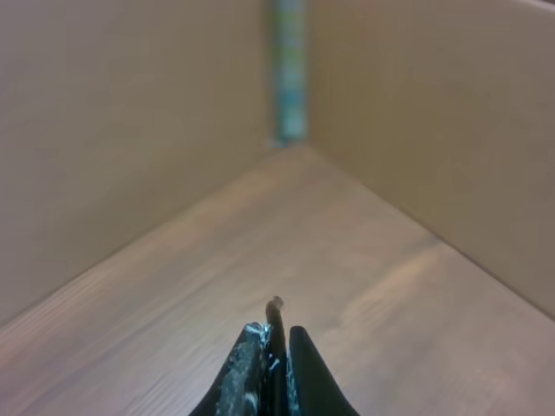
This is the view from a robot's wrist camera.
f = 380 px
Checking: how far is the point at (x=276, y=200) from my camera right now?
Around 781 mm
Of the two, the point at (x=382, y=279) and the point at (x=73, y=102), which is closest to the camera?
The point at (x=73, y=102)
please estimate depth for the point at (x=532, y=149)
Around 482 mm
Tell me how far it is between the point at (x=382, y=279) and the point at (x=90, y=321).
Around 507 mm
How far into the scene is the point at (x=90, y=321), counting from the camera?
Around 643 mm
